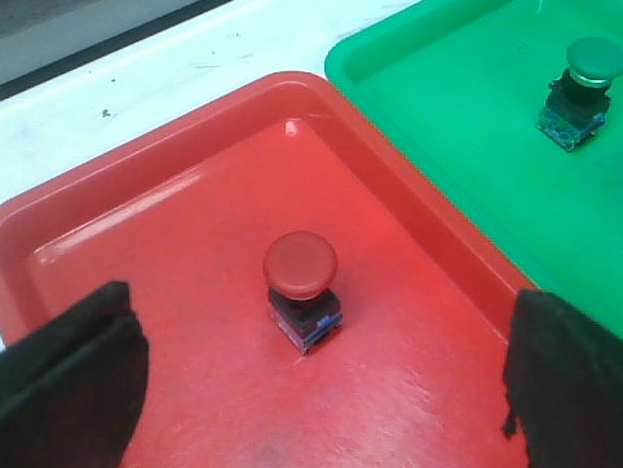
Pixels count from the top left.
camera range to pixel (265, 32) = 53.9 centimeters
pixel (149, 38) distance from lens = 53.9 centimeters
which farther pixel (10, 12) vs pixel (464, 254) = Pixel (10, 12)
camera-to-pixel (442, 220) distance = 38.8 centimeters
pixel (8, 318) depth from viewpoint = 36.9 centimeters
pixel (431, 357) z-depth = 37.3 centimeters
